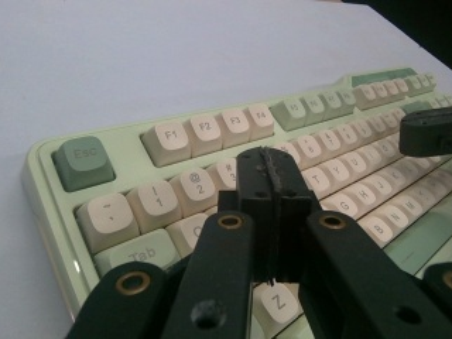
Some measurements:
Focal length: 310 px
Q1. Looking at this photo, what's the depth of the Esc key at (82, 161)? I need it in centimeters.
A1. Estimated at 11.7 cm.

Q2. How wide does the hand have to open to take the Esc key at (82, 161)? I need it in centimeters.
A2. It measures about 2.0 cm.

